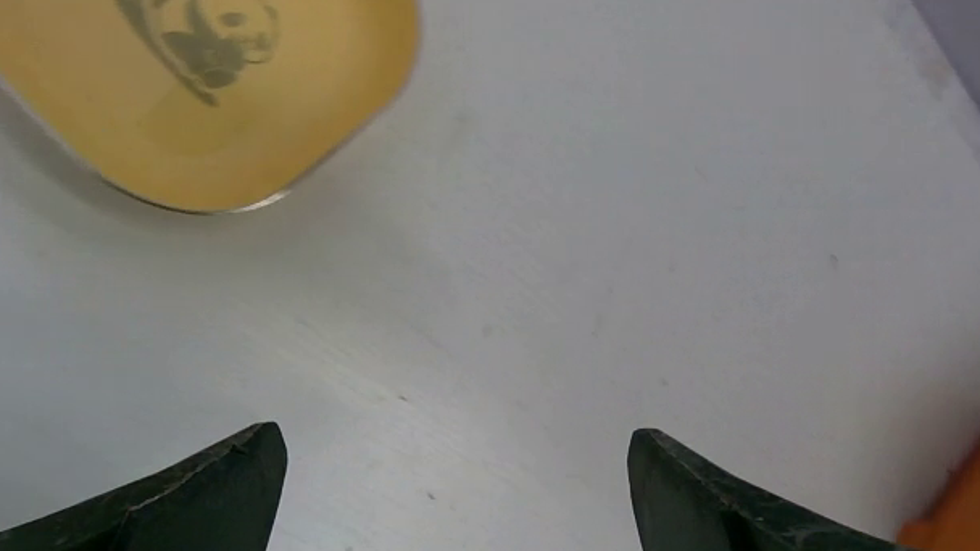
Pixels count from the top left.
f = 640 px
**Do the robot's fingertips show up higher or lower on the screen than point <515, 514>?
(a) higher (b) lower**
a

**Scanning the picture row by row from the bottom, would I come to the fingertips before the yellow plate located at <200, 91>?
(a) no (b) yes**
b

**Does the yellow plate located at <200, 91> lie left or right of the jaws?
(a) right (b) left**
b

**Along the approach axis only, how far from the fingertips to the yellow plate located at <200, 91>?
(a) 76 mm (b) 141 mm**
b

